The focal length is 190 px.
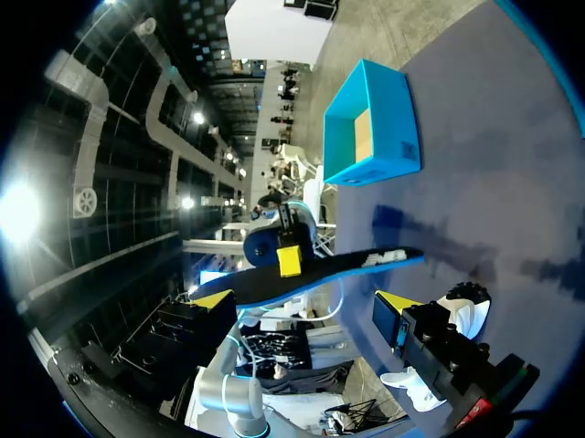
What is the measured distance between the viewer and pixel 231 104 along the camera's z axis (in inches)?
257.60

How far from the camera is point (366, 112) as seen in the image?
2.009 feet

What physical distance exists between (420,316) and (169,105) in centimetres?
725.0

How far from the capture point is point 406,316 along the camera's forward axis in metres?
0.070

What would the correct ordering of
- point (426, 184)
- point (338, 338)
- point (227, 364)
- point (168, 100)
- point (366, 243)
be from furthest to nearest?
point (168, 100) > point (338, 338) > point (366, 243) > point (227, 364) > point (426, 184)

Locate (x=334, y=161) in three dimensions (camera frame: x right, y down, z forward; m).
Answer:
(0.111, -0.241, 0.711)

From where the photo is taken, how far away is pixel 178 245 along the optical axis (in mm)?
5841

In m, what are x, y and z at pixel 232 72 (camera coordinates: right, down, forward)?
(-2.784, -5.822, 5.260)

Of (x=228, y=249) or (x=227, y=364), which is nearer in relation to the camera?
(x=227, y=364)

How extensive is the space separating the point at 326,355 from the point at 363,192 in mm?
1456

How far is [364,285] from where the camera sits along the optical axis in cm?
65.4

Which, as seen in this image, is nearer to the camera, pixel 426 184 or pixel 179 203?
pixel 426 184

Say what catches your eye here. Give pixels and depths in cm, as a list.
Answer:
- insole (319, 270): 19.3 cm

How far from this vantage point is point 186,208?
6.192 metres

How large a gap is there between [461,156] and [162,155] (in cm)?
687.8

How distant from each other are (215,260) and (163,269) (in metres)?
2.181

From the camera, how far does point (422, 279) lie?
371 mm

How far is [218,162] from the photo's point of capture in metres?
7.275
